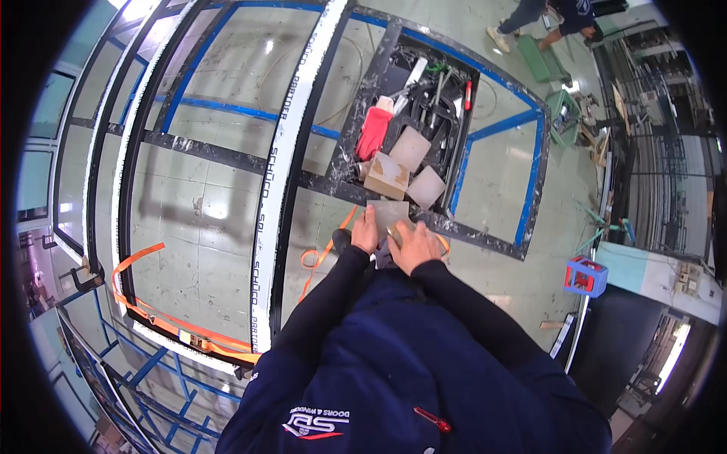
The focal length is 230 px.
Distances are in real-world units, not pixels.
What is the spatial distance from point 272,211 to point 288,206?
4.7 centimetres

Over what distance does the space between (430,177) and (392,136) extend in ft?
0.532

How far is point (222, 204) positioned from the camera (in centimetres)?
120.6

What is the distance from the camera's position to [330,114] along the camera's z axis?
1186mm

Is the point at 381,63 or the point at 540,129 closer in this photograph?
the point at 381,63

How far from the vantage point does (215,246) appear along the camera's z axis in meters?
1.220

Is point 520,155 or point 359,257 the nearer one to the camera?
point 359,257

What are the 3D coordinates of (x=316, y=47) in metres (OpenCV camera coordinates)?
(-0.147, -0.454, 0.444)

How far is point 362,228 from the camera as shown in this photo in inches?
20.33

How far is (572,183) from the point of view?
5.579 feet

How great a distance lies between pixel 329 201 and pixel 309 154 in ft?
0.991

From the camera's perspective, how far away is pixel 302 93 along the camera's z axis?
0.456 metres

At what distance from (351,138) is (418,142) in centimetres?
19.7

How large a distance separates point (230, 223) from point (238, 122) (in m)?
0.633

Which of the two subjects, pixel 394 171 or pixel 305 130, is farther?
pixel 394 171

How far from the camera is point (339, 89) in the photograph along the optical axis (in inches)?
48.30

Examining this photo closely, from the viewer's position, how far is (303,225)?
50.81 inches

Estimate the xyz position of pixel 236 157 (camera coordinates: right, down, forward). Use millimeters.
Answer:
(-349, -177, 496)

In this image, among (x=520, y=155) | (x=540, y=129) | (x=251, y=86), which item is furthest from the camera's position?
(x=520, y=155)

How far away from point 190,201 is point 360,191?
1.301m

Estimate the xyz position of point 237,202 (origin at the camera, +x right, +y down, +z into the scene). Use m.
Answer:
(-0.826, -0.149, 1.223)

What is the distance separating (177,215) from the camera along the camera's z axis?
3.816ft

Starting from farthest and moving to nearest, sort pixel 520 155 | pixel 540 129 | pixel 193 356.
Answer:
pixel 520 155 → pixel 540 129 → pixel 193 356
